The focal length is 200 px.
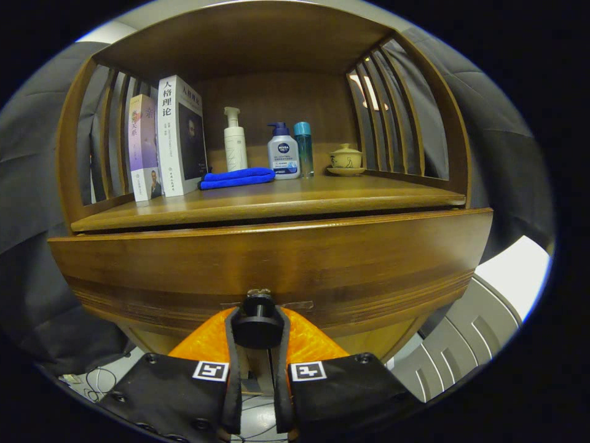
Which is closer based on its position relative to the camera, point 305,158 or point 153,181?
point 153,181

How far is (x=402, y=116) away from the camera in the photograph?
29.1 centimetres

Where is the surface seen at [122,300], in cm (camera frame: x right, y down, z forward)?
(-19.5, 10.5, 15.1)

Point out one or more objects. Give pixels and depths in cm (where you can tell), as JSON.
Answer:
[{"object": "cabinet", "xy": [263, 184]}, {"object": "countertop", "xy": [281, 200]}, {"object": "drawer", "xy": [269, 264], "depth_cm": 15.2}, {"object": "folded blue cloth", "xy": [237, 178], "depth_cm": 34.5}, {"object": "slim teal bottle", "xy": [303, 147], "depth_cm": 40.6}, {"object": "saucer", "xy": [346, 172], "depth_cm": 42.1}]

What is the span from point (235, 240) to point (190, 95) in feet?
1.325

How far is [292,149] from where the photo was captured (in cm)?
38.8

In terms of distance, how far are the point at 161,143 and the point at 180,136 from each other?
3.7cm

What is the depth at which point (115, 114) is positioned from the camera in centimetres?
22.2

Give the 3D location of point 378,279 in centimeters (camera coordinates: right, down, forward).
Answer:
(8.2, 6.2, 17.4)

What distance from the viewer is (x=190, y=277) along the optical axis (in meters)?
0.148

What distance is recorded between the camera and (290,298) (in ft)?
0.545

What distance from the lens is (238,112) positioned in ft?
1.252

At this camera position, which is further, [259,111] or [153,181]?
[259,111]

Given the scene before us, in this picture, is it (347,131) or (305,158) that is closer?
(305,158)

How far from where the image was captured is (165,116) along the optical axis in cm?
24.3

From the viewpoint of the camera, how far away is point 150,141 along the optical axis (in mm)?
276

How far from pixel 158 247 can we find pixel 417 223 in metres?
0.227

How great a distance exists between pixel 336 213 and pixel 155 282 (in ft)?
0.608
